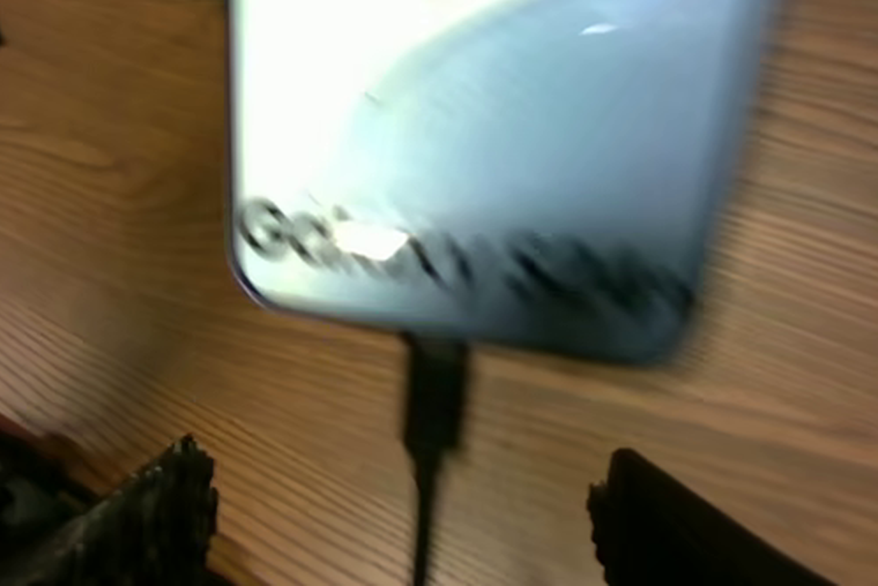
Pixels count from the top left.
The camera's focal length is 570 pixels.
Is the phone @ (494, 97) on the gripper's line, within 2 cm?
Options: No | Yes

No

